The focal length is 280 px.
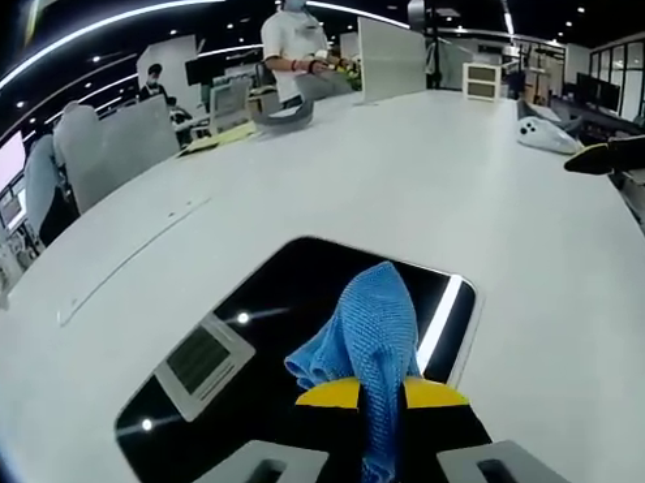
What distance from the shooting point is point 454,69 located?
5.260ft

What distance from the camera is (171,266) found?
258 millimetres

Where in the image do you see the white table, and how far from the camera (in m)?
[372, 160], 0.396 m

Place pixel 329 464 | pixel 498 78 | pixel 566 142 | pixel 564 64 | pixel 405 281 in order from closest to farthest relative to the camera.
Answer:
pixel 329 464 < pixel 405 281 < pixel 566 142 < pixel 498 78 < pixel 564 64

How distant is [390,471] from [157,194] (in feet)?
1.915

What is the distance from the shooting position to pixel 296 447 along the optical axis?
0.057 meters

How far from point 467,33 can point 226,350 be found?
23.032 feet

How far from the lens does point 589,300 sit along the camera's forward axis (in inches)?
4.94

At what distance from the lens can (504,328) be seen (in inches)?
5.27

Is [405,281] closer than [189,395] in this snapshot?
No

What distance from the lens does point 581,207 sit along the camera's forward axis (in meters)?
0.218

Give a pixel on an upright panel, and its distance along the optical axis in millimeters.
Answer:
[391, 59], 1005 millimeters

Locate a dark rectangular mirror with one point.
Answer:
(267, 343)

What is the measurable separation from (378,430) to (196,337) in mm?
140

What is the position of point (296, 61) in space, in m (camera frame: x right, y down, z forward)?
(-0.193, -1.002, 1.306)

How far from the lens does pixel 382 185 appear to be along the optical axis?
1.045ft

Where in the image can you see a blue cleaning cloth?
(365,323)

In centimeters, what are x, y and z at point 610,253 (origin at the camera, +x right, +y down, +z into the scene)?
(27.0, 0.6, 15.2)

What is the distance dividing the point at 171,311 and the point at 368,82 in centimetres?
102.8

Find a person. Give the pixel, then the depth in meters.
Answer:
(291, 35), 1.241 meters

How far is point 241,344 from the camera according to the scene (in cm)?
16.0

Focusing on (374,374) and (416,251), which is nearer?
(374,374)
